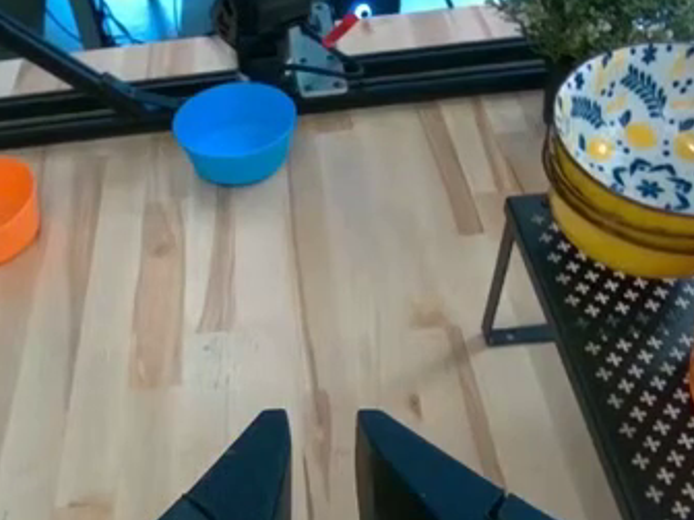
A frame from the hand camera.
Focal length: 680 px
side shift to align with the cream patterned mini bowl at pixel (x=655, y=151) - right by 0.197 m
the cream patterned mini bowl at pixel (x=655, y=151) forward separation from the fingertips along the approach axis - 0.280 m
